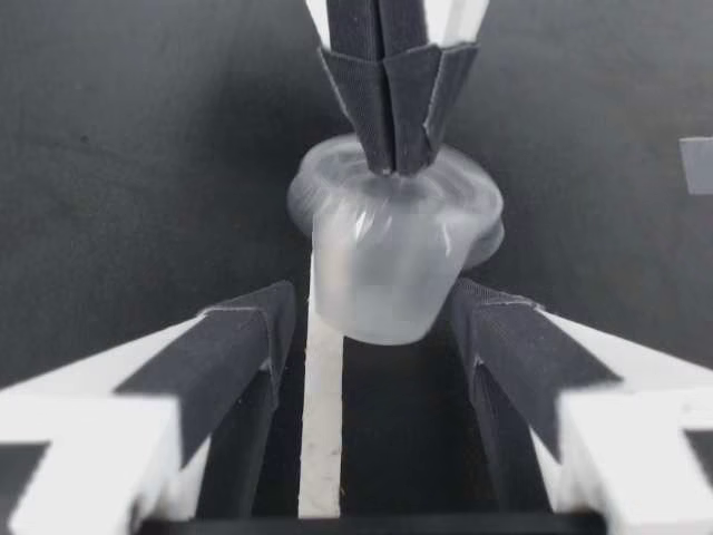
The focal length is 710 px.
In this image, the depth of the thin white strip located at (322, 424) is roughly 16.5 centimetres.
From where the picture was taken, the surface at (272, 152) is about 19.2 centimetres away.
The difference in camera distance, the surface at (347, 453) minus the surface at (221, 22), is -4.4 centimetres.
